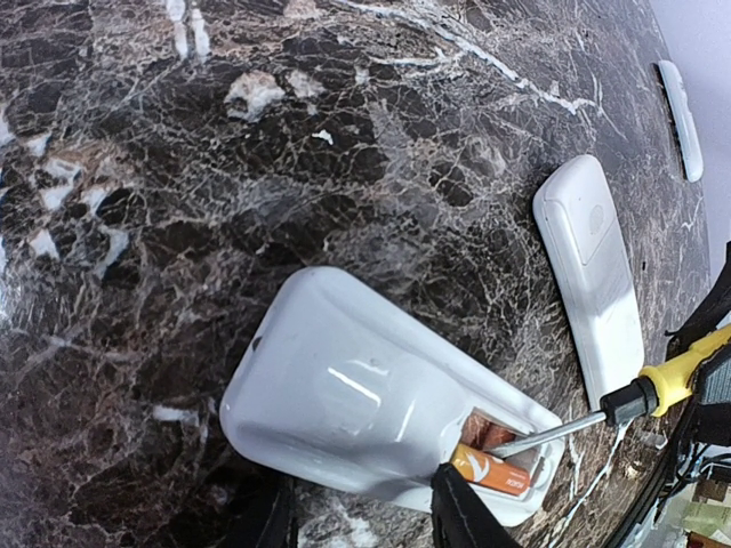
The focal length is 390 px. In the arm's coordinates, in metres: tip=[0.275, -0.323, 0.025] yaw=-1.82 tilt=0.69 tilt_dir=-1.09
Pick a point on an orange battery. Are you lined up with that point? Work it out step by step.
Orange battery: pixel (478, 467)
Going straight down, the gripper lands at: (365, 483)
Gap right in the image ≈ 0.036 m
Gap up in the image ≈ -0.003 m
Image right, in the arm's axes = (cos(yaw), sin(yaw)) = (cos(-1.82), sin(-1.82)) = (-0.247, -0.969)
Image up, in the arm's axes = (-sin(yaw), cos(yaw)) = (0.969, -0.247)
Move = gap right · image right + gap up · image up = 0.036 · (-0.247, -0.969) + (-0.003) · (0.969, -0.247) = (-0.012, -0.034) m
Goal = tip + move = (0.275, -0.323) + (-0.012, -0.034) = (0.263, -0.357) m
Distance to move = √((-0.012)² + (-0.034)²) = 0.036 m
Lined up (within 0.02 m)? 0.036 ≥ 0.02, so no
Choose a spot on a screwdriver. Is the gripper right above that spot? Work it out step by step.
Screwdriver: pixel (664, 385)
Going straight down, the gripper lands at: (365, 483)
Gap right in the image ≈ 0.093 m
Gap up in the image ≈ 0.015 m
Image right, in the arm's axes = (cos(yaw), sin(yaw)) = (cos(-1.82), sin(-1.82)) = (-0.247, -0.969)
Image up, in the arm's axes = (-sin(yaw), cos(yaw)) = (0.969, -0.247)
Move = gap right · image right + gap up · image up = 0.093 · (-0.247, -0.969) + 0.015 · (0.969, -0.247) = (-0.008, -0.094) m
Goal = tip + move = (0.275, -0.323) + (-0.008, -0.094) = (0.267, -0.417) m
Distance to move = √((-0.008)² + (-0.094)²) = 0.094 m
Lined up (within 0.02 m)? 0.094 ≥ 0.02, so no
